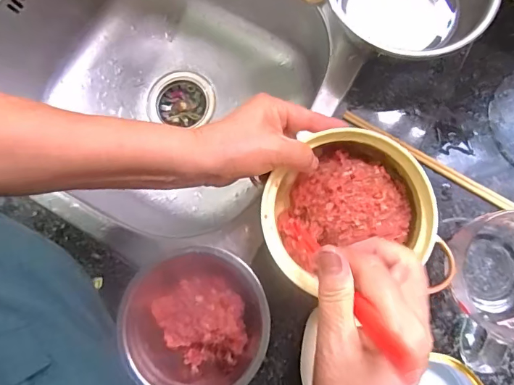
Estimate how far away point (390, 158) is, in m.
0.346
